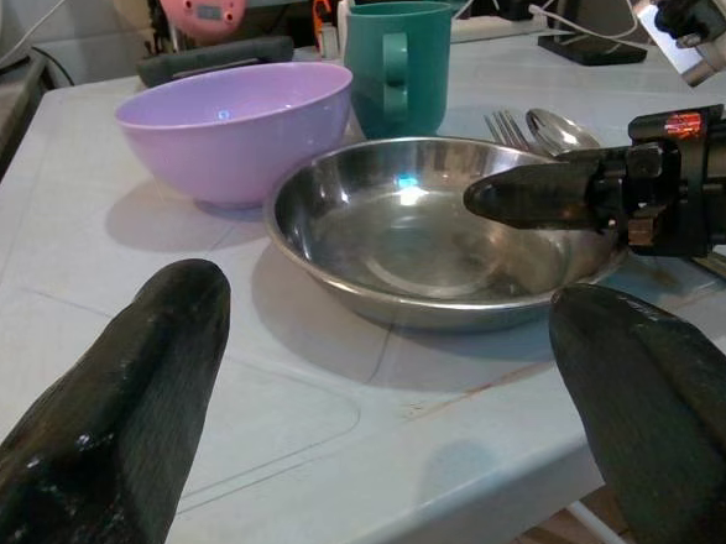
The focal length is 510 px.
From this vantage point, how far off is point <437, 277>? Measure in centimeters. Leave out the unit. 24.1
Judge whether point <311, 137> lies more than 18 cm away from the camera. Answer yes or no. Yes.
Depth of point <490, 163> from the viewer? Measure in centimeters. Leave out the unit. 28.5
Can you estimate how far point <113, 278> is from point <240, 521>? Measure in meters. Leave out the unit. 0.161
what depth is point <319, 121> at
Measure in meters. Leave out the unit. 0.268
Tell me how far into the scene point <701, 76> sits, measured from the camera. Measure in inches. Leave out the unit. 7.1
